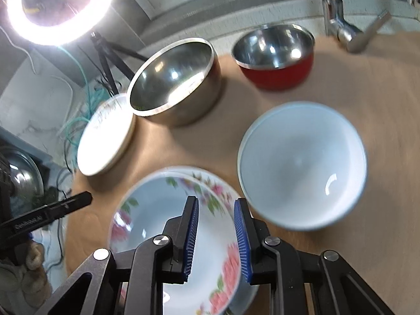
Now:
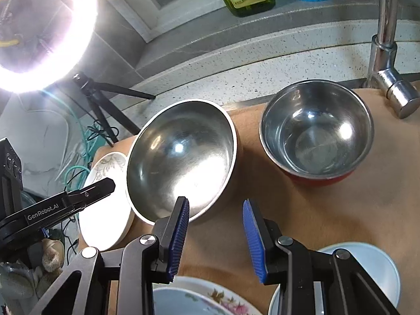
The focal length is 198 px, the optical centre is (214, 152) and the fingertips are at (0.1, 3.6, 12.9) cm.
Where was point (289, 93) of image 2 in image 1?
[255, 33]
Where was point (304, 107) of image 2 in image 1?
[267, 43]
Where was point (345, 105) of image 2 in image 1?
[296, 38]
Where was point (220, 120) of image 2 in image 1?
[206, 55]
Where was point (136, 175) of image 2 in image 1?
[140, 86]
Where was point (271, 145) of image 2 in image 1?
[243, 59]
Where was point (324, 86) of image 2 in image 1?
[281, 27]
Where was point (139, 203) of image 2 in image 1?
[141, 104]
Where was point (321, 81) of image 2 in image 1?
[279, 25]
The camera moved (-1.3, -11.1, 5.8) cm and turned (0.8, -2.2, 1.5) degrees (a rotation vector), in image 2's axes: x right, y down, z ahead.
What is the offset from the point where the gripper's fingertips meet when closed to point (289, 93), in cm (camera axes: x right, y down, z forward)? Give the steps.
Match in image 1: (255, 33)
Lens distortion: too large to triangulate
Estimated depth ≈ 18.9 cm
Right of the camera ≈ 7.9 cm
Down from the camera ≈ -6.2 cm
Offset = (right, down, depth) − fingertips = (7.9, -6.2, 18.9) − (0.1, 3.6, 12.9) = (7.8, -9.8, 6.0) cm
Is that point where the fingertips would close? no
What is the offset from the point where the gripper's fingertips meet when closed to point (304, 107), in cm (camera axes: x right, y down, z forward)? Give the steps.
Match in image 1: (267, 43)
Lens distortion: too large to triangulate
Estimated depth ≈ 19.0 cm
Right of the camera ≈ 9.6 cm
Down from the camera ≈ -4.9 cm
Offset = (right, down, depth) − fingertips = (9.6, -4.9, 19.0) − (0.1, 3.6, 12.9) = (9.5, -8.5, 6.1) cm
Is that point where the fingertips would close? no
